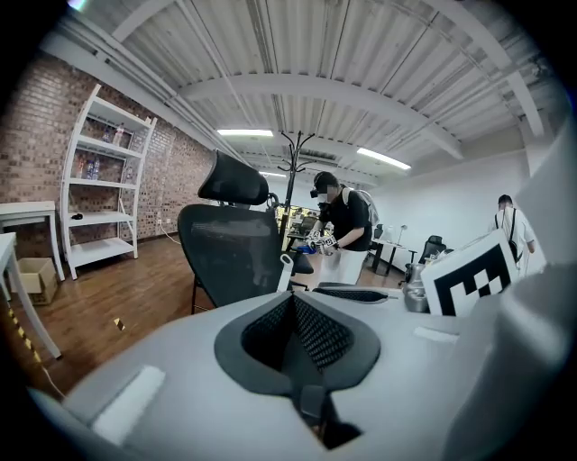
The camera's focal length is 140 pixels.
### If I'm looking through this camera, how far away is pixel <338, 140>, in feet?
9.3 feet

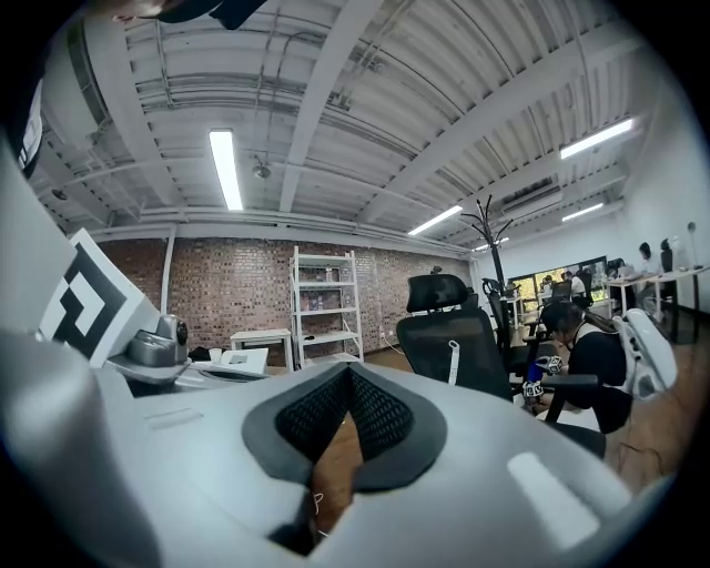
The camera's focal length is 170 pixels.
### If I'm looking through this camera, how far away is pixel <353, 196>, in feet?
9.1 feet

